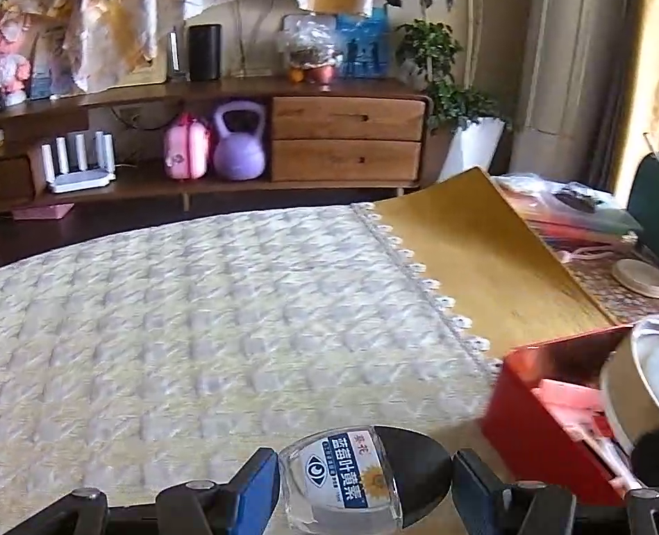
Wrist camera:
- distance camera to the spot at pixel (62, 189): 5 feet
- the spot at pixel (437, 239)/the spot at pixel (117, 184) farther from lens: the spot at pixel (117, 184)
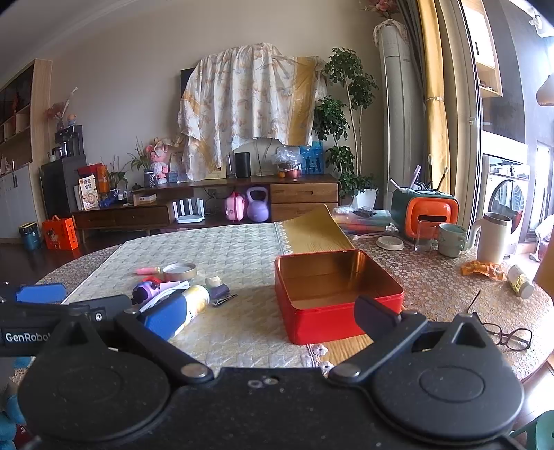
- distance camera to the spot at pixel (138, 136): 7 feet
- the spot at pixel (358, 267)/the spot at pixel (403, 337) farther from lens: the spot at pixel (358, 267)
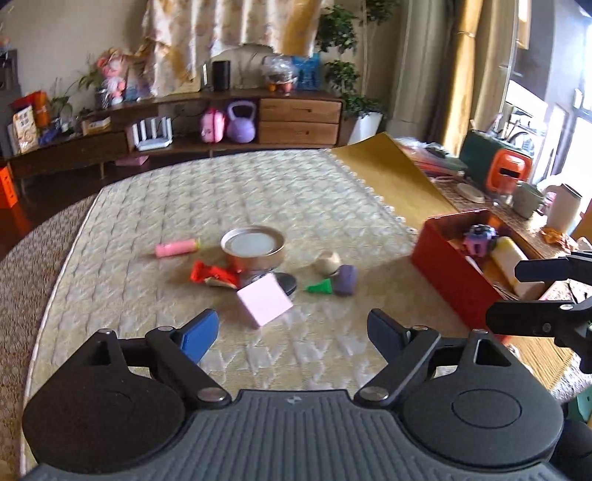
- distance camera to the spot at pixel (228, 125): 5 feet
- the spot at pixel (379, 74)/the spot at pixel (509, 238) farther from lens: the spot at pixel (379, 74)
